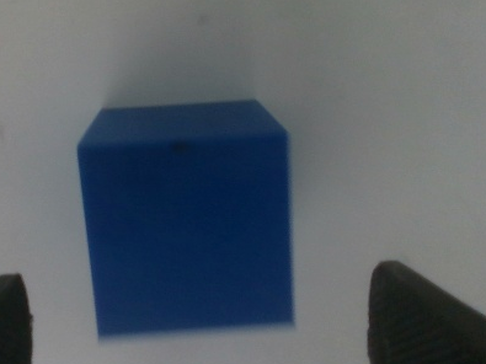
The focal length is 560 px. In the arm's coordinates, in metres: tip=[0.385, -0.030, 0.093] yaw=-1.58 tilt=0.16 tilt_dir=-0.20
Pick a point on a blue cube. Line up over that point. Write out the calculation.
Blue cube: pixel (188, 215)
Going straight down, the gripper lands at: (203, 271)
Offset right in the image: about -0.003 m
Offset up in the image: about 0.015 m
Image right, in the arm's axes = (cos(yaw), sin(yaw)) = (cos(-1.58), sin(-1.58)) = (-0.009, -1.000)
Image up, in the arm's axes = (-sin(yaw), cos(yaw)) = (1.000, -0.009)
Move = offset right * image right + offset up * image up = -0.003 * (-0.009, -1.000) + 0.015 * (1.000, -0.009) = (0.015, 0.003) m
New position = tip + move = (0.385, -0.030) + (0.015, 0.003) = (0.400, -0.027) m
Distance to move = sqrt(0.015^2 + 0.003^2) = 0.015 m
Lined up before the move (within 0.02 m)? 0.015 < 0.02, so yes
